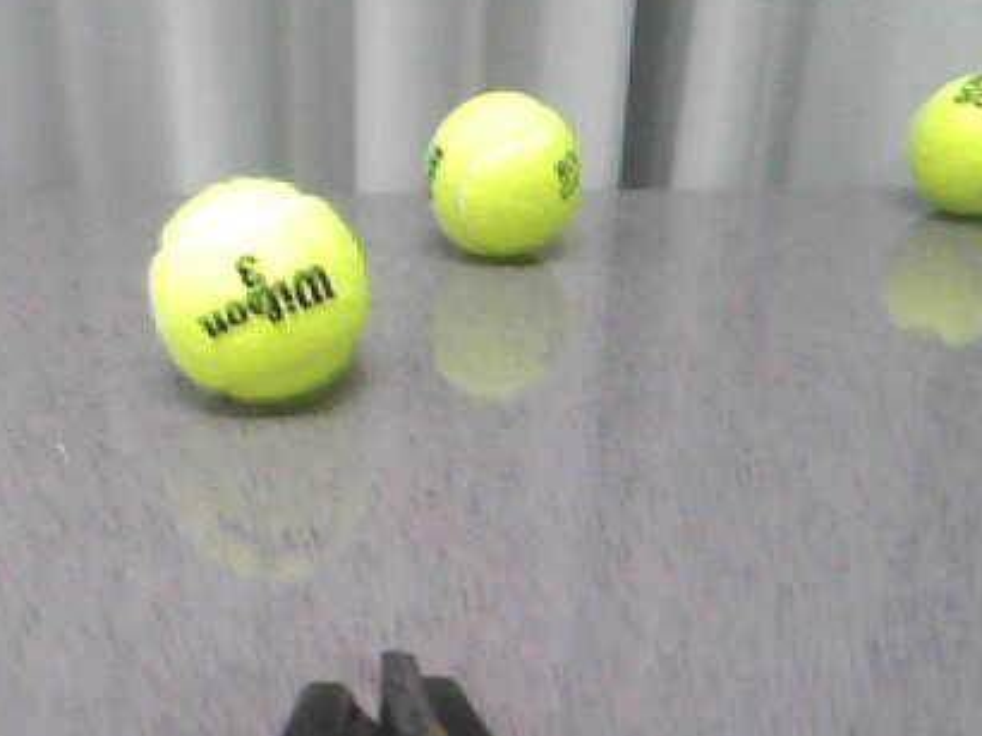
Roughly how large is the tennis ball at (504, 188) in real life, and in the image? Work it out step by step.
True span ≈ 6.7 cm
Edge pixels: (504, 92), (504, 255)
Span in the image = 255 - 92 = 163 px
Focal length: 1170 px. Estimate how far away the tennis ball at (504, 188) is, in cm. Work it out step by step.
Depth = focal length × true span / span in the image = 1170 × 6.7 / 163 = 48.1 cm
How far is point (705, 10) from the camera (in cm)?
61.3
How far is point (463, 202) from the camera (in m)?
0.497
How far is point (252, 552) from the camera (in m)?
0.296
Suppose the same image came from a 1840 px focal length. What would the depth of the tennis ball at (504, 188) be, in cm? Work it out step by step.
Depth = focal length × true span / span in the image = 1840 × 6.7 / 163 = 75.6 cm
